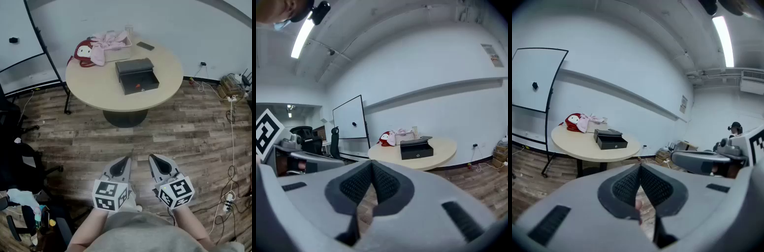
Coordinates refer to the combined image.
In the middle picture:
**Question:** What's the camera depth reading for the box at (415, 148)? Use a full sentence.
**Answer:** The camera sees the box at (415, 148) at a depth of 0.62 m.

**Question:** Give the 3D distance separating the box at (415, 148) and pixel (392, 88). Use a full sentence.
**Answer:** As the crow flies, the box at (415, 148) to pixel (392, 88) is 1.08 m.

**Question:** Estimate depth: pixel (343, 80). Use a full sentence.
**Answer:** From the viewpoint of this photo, pixel (343, 80) is 1.82 m away.

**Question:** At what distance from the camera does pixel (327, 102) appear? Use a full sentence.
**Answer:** The depth at pixel (327, 102) is 2.31 m.

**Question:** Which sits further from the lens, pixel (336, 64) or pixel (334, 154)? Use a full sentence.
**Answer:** Checking pixel (334, 154) against pixel (336, 64), the farther from the camera turns out to be pixel (336, 64).

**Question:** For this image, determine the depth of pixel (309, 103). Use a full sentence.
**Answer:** Pixel (309, 103) has a depth from the camera of 1.78 m.

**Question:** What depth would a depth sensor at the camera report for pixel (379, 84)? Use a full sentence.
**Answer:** Pixel (379, 84) sits 1.35 m from the camera.

